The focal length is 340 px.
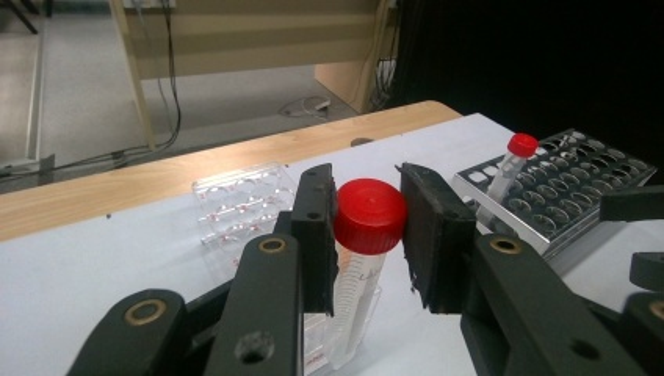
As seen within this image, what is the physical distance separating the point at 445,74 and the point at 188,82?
161.8cm

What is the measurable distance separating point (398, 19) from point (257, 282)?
6.342 feet

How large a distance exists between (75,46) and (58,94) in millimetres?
818

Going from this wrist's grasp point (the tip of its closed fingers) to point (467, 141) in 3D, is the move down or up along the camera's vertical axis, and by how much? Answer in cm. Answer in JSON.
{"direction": "up", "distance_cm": 8.1}

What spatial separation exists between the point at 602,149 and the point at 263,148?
433 millimetres

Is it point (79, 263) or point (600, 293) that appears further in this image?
point (600, 293)

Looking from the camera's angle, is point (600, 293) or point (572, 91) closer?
point (600, 293)

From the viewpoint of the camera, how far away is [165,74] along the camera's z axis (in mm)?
1360

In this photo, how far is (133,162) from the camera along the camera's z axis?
4.852 ft

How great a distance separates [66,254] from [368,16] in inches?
68.16

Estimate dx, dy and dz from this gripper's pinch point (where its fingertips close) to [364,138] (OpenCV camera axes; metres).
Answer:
(0.042, -0.087, 0.436)

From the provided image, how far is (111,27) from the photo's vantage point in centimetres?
281.7

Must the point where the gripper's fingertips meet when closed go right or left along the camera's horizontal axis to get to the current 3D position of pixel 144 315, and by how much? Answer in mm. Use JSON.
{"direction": "left", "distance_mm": 41}

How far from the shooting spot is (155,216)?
342 millimetres

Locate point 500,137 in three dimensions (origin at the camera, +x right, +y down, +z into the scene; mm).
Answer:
(280, -85, 563)

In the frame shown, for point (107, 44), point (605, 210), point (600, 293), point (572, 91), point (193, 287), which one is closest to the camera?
point (605, 210)

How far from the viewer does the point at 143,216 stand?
0.340m

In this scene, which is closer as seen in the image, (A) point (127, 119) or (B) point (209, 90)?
(A) point (127, 119)

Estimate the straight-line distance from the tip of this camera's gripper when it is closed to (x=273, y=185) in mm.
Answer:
188

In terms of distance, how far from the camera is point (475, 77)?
123.5 centimetres

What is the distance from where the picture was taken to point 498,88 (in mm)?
1161

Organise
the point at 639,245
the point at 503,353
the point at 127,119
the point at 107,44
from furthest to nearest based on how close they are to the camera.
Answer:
the point at 107,44, the point at 127,119, the point at 639,245, the point at 503,353

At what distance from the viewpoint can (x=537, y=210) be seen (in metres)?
0.304

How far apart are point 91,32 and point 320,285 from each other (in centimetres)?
345.3

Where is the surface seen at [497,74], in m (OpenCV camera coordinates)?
(0.563, -0.388, 1.152)

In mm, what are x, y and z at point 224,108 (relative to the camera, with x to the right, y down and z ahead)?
(-616, -456, 1954)

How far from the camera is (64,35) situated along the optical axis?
254.6cm
